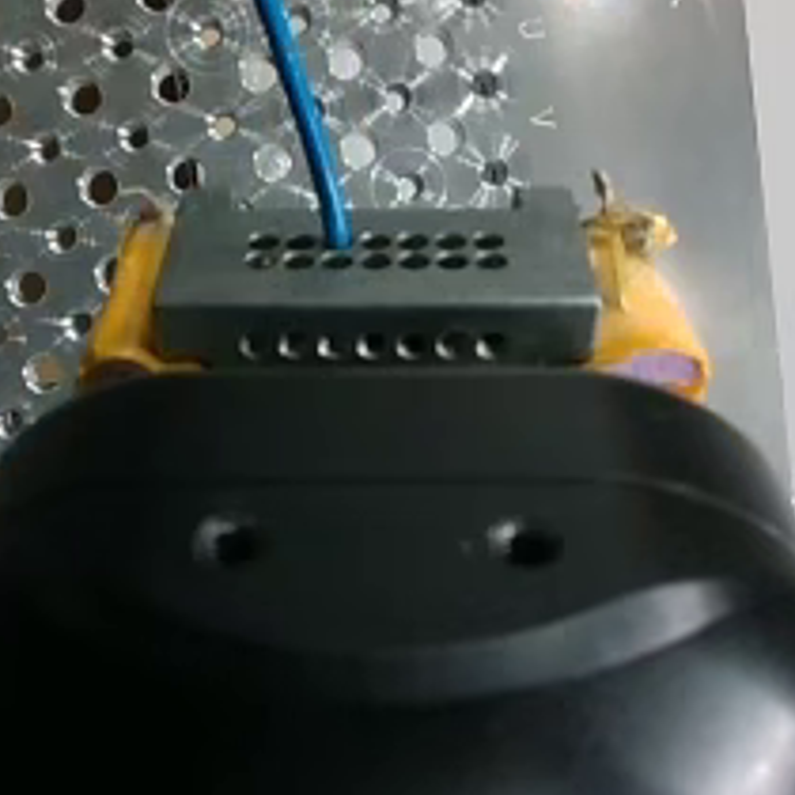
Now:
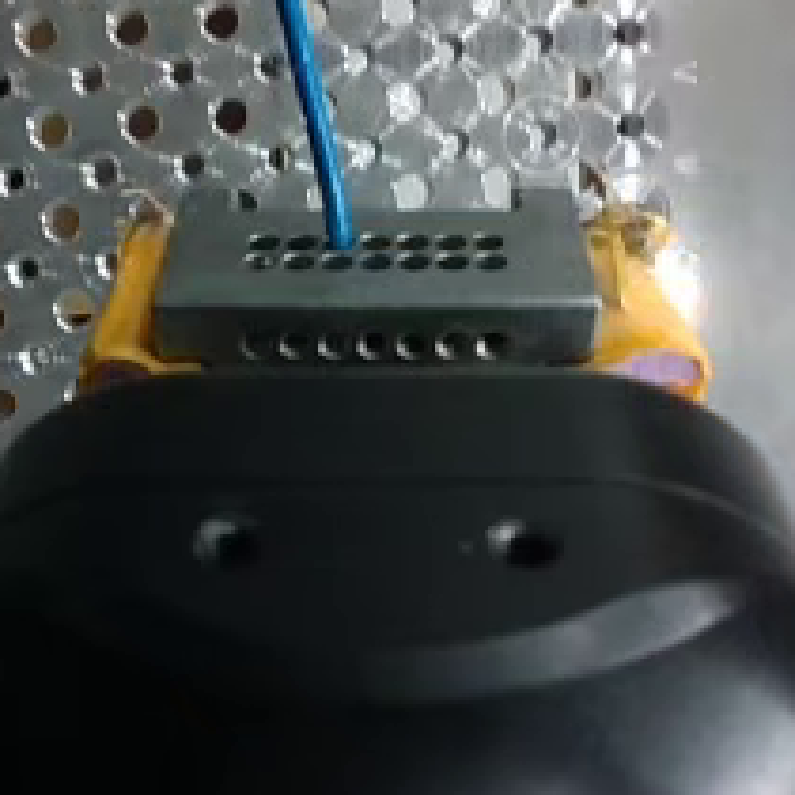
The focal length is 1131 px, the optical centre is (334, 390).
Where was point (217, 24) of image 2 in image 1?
[169, 89]
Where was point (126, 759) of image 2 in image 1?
on the gripper
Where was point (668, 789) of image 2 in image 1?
on the gripper
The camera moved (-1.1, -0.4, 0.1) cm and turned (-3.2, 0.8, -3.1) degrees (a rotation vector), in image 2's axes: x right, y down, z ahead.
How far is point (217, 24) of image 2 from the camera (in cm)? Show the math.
Same point in image 1: (169, 89)
Lens distortion: small
Without the rotation = (169, 89) rotated by (3.2, -0.8, 3.1) degrees = (168, 10)
Parallax in x = 168 - 217 = -49 px
Pixels from centre = 168 - 334 = -166 px
Depth = (focal length · move right - pixels from centre · move ahead) / parallax = (1131 · (-1.1) - (-166) · 0.1) / (-49) = (-1244.1 - (-16.6)) / (-49) = -1227.5 / (-49) = 25.1 cm
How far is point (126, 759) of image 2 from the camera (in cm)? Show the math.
Same point in image 1: it moves with the camera, so can't triangulate
Depth ≈ 7.0 cm
